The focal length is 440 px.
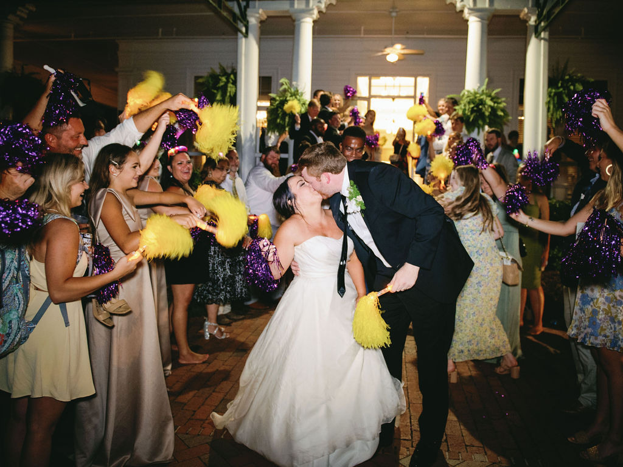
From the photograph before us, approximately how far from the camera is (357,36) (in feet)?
43.2

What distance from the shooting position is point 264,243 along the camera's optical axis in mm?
3031

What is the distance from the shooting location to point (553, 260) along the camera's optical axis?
7.82 meters

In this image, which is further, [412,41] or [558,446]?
[412,41]

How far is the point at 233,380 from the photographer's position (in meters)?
4.49

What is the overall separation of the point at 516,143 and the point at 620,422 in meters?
9.38

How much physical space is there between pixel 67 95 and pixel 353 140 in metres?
2.85

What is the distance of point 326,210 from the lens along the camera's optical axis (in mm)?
3387

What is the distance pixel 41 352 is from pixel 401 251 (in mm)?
2253

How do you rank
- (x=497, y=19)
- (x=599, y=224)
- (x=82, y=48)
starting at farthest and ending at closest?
(x=82, y=48), (x=497, y=19), (x=599, y=224)

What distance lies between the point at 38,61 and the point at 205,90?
11242 mm

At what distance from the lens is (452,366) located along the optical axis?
15.0 ft

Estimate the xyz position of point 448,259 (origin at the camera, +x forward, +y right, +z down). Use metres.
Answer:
(3.03, 0.95, 0.18)

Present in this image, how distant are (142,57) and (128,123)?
12554 millimetres

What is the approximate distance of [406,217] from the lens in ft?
9.66

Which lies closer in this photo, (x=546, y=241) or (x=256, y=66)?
(x=546, y=241)

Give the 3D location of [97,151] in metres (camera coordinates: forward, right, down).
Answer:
(3.74, -1.83, -0.70)

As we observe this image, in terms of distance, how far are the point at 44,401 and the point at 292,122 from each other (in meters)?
6.77

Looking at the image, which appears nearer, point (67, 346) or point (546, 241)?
point (67, 346)

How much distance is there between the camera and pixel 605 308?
10.5 ft

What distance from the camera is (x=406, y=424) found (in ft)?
12.3

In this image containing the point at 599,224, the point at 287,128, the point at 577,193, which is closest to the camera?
the point at 599,224

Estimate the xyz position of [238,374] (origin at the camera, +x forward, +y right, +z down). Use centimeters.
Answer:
(465, -78, 150)
